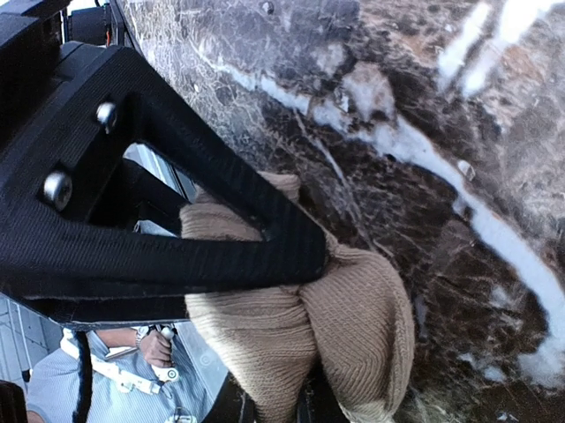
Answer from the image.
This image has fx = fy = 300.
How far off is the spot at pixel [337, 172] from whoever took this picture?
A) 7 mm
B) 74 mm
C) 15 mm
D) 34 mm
B)
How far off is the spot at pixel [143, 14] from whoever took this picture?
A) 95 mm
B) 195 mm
B)
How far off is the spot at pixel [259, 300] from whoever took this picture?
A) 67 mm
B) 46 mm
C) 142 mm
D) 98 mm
A)
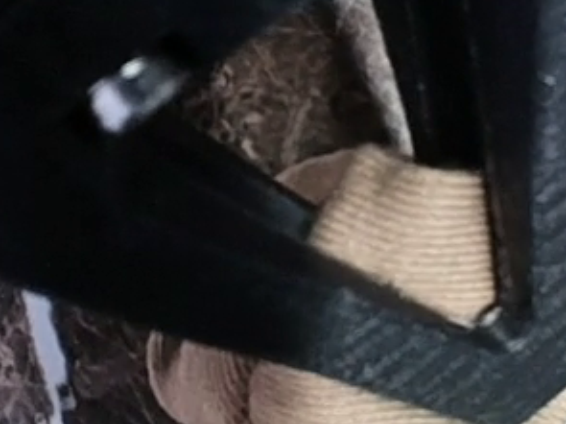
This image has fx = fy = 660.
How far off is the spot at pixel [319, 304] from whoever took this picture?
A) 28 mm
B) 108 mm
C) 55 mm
C)
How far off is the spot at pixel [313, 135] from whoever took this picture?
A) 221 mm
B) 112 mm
B)
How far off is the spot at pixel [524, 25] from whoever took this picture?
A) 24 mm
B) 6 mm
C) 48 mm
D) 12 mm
C)
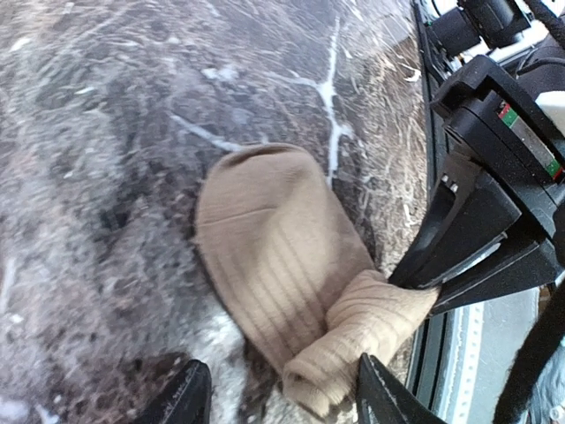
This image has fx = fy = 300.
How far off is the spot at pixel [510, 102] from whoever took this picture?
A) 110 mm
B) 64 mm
B)
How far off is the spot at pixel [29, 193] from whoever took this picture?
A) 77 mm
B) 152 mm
A)
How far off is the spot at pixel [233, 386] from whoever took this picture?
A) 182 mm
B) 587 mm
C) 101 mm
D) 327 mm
C)
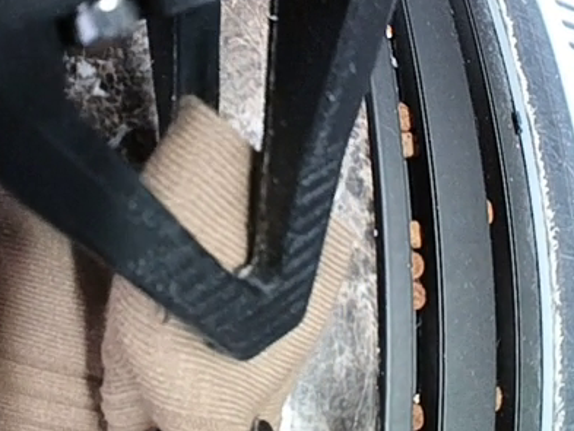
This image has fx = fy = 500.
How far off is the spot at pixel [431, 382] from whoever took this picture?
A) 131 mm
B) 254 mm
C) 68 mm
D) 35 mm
A)
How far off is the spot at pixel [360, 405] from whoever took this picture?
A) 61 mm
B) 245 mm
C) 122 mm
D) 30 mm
C)
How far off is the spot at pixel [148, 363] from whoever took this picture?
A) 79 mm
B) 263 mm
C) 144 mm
A)
